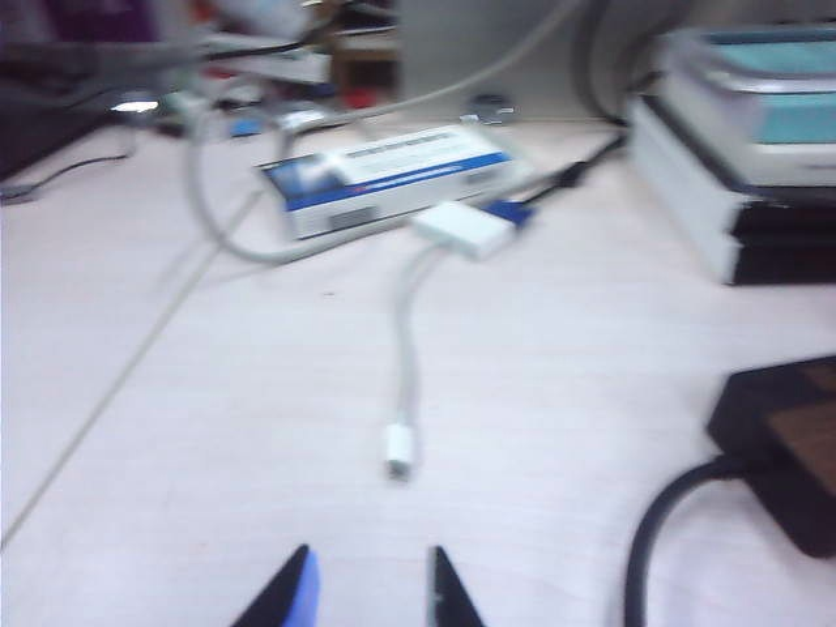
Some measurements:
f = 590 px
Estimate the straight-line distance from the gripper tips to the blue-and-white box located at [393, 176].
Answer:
37.3 centimeters.
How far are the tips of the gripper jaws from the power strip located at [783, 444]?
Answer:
18.8 centimeters.
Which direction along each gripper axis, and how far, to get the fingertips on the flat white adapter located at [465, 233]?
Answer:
Right by 3.0 centimeters, then down by 6.1 centimeters, then forward by 29.8 centimeters.
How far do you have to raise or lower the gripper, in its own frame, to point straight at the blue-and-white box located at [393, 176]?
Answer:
Down by 4.4 centimeters.
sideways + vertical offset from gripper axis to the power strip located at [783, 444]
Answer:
Right by 13.9 centimeters, then down by 6.9 centimeters.
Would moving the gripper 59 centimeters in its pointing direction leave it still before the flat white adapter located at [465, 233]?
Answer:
Nope.
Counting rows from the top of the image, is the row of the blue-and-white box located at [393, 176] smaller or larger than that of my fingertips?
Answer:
Smaller.
